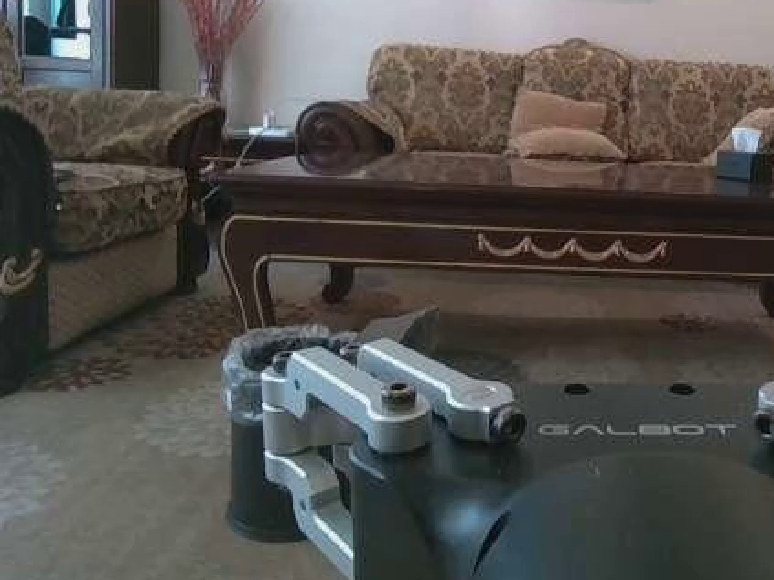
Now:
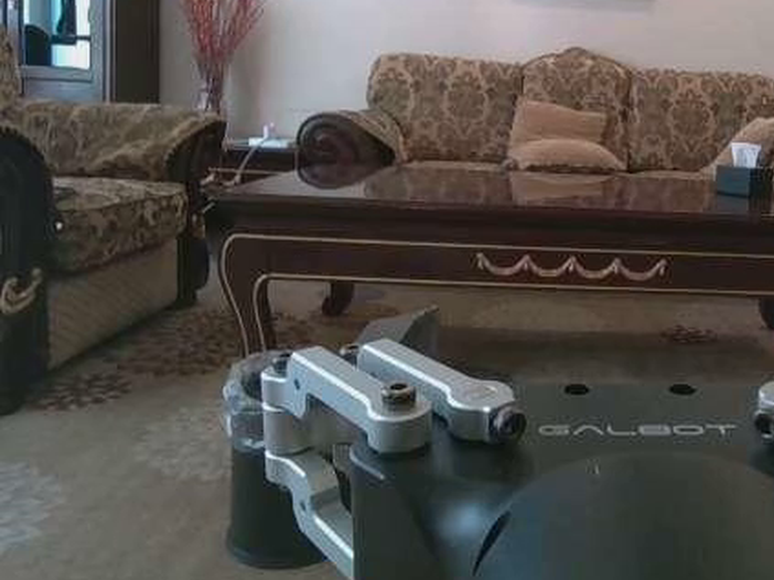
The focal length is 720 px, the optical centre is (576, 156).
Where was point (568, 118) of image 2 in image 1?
[568, 108]
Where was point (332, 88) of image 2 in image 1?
[332, 78]
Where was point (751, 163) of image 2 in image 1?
[752, 148]
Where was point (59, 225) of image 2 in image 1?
[59, 207]
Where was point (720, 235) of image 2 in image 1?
[720, 216]
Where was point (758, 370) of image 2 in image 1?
[758, 359]
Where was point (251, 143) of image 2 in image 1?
[251, 132]
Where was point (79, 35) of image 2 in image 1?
[79, 28]
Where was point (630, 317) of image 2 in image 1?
[630, 304]
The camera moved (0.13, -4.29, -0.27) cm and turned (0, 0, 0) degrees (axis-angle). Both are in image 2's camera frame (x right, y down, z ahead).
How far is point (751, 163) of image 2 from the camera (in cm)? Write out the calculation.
Match in image 1: (752, 148)
Lens distortion: small
With the camera's turn undone = (752, 148) rotated by (0, 0, 0) degrees = (752, 148)
Shift in y = 148 − 163 = -15 px
Pixels from centre = 148 − 156 = -8 px
Depth = (focal length × move down − pixels from centre × move ahead) ÷ shift = (720 × (-4.29) − (-8) × (-0.27)) ÷ (-15) = (-3088.8 − 2.16) ÷ (-15) = -3090.96 ÷ (-15) = 206.1 cm
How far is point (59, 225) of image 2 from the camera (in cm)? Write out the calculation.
Match in image 1: (59, 207)
Lens distortion: small
With the camera's turn undone = (59, 207) rotated by (0, 0, 0) degrees = (59, 207)
Shift in y = 207 − 225 = -18 px
Pixels from centre = 207 − 156 = 51 px
Depth = (focal length × move down − pixels from centre × move ahead) ÷ shift = (720 × (-4.29) − 51 × (-0.27)) ÷ (-18) = (-3088.8 − (-13.77)) ÷ (-18) = -3075.03 ÷ (-18) = 170.8 cm
